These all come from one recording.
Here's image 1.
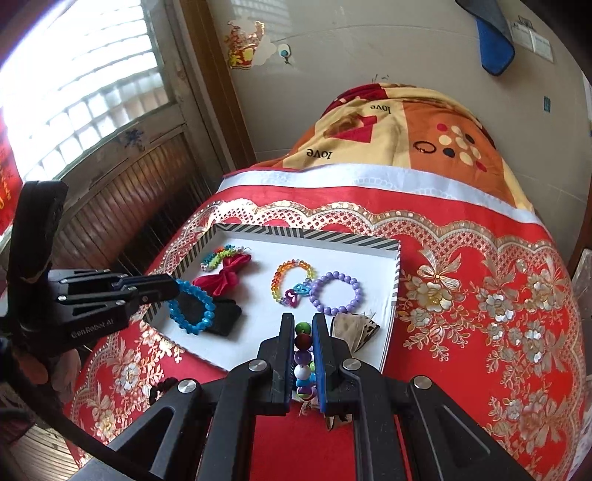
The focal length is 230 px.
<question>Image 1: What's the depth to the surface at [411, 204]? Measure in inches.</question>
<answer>approximately 12.7 inches</answer>
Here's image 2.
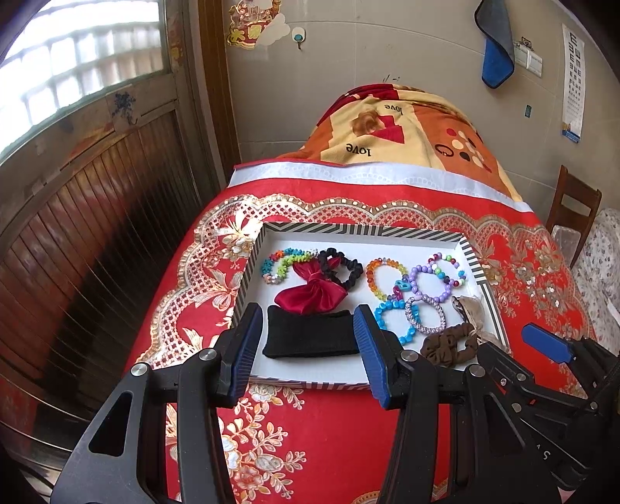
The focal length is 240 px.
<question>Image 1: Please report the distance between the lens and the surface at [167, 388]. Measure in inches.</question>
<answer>approximately 9.1 inches</answer>
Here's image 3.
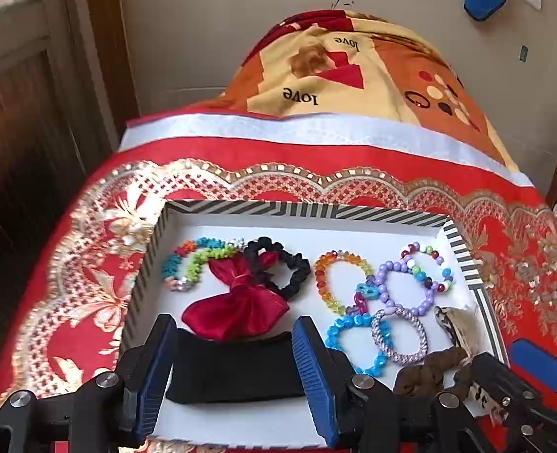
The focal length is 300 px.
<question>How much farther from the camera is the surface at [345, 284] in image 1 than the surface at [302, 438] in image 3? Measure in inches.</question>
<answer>4.6 inches</answer>
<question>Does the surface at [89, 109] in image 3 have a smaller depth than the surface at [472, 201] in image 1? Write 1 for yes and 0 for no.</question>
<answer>0</answer>
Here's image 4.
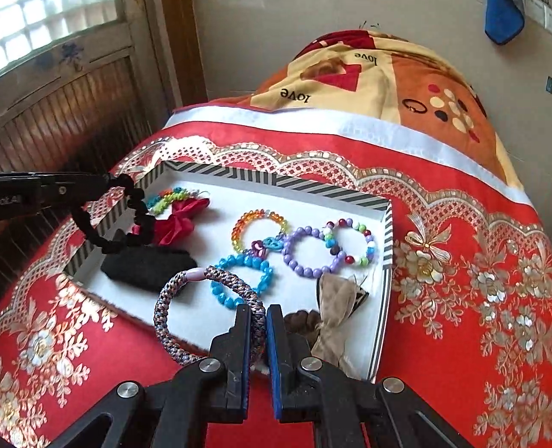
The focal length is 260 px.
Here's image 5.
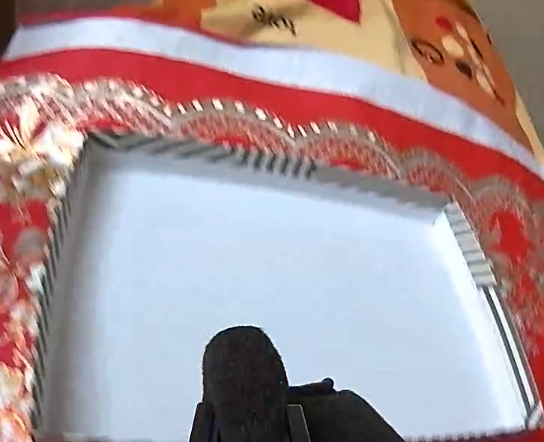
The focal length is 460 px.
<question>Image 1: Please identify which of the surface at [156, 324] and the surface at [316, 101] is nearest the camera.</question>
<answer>the surface at [156, 324]</answer>
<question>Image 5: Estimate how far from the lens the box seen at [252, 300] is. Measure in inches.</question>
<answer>approximately 11.7 inches</answer>
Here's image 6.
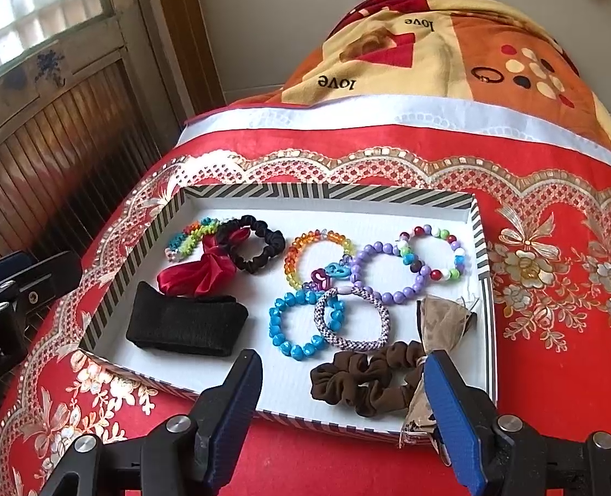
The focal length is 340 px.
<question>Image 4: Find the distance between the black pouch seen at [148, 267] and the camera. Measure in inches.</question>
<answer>approximately 9.4 inches</answer>
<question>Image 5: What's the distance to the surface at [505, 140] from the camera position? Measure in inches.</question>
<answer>approximately 20.7 inches</answer>
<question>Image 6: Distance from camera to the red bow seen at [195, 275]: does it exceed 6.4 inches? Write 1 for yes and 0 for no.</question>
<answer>1</answer>
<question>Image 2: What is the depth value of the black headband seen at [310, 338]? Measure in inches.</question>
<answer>approximately 9.1 inches</answer>
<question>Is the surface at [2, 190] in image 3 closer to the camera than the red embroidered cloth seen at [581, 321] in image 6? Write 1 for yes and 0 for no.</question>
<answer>0</answer>
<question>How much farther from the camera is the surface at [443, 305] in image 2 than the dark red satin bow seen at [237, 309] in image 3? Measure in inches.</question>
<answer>2.1 inches</answer>
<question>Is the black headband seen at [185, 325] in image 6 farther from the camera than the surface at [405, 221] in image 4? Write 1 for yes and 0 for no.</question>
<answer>0</answer>
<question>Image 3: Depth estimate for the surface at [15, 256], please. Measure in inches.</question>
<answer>approximately 13.1 inches</answer>
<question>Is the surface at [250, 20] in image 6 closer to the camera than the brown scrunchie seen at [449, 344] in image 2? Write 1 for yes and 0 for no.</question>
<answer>0</answer>
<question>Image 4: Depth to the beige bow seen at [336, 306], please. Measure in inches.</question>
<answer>approximately 8.1 inches</answer>
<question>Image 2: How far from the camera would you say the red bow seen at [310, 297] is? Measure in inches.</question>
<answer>approximately 10.8 inches</answer>
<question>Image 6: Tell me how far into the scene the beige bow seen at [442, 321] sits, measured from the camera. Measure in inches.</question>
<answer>approximately 8.3 inches</answer>
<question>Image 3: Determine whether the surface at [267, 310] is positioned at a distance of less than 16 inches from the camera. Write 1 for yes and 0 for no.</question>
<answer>1</answer>
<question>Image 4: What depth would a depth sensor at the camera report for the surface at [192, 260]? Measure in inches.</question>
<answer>approximately 10.1 inches</answer>
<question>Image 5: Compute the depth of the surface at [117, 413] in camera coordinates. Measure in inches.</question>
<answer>approximately 8.4 inches</answer>
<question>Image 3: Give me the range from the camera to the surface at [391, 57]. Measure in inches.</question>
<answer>approximately 20.4 inches</answer>
